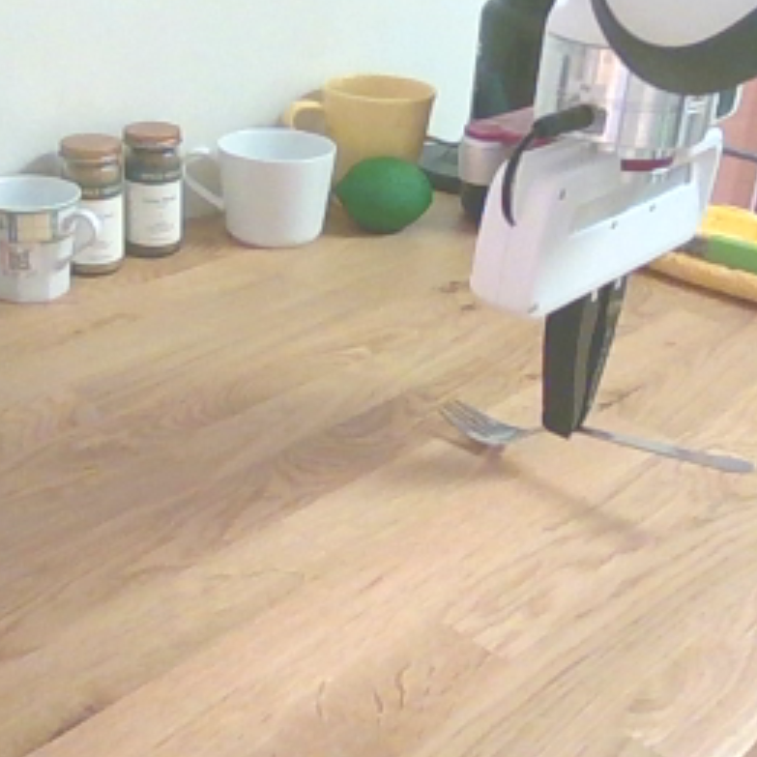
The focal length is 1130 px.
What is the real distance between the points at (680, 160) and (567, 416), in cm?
15.5
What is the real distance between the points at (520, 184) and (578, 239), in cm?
5.2
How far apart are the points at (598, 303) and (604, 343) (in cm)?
3.4
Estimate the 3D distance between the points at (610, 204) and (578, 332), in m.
0.075
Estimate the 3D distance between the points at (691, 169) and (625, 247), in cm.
8.1
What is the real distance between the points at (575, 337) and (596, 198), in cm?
8.9
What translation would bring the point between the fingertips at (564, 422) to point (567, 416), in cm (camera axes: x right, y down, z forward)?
-0.2, -0.4, -1.4
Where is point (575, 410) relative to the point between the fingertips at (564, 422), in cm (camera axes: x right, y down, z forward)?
0.2, -0.8, -2.0
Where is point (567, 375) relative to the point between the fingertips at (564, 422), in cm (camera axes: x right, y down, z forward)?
-0.5, -2.8, -2.6
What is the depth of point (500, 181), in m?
0.535
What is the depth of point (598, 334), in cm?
62.8
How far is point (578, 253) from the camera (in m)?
0.560
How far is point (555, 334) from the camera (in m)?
0.625
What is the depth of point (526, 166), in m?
0.523
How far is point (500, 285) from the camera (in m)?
0.542
